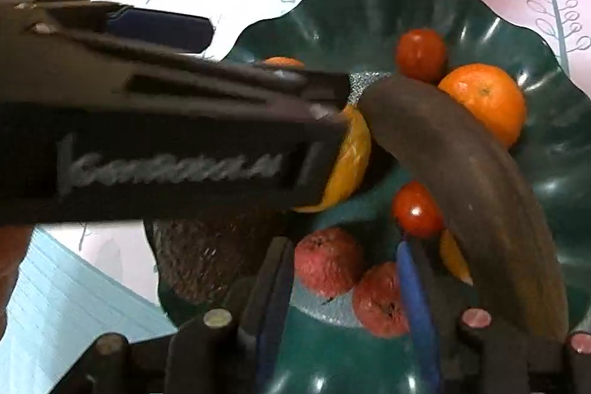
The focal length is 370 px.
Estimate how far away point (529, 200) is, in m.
0.112
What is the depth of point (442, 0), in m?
0.197
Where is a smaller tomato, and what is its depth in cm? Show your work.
Location: (415, 209)
Edge pixels: (400, 189), (433, 235)
Apparent size = sqrt((433 - 400)^2 + (235 - 189)^2) = 57 px
Real size ≈ 2.5 cm
Distance from the camera = focal length * real size / apparent size = 370 * 2.5 / 57 = 16.2 cm
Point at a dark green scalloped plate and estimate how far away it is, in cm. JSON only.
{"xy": [338, 381], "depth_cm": 14.7}
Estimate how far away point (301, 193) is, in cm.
7.3
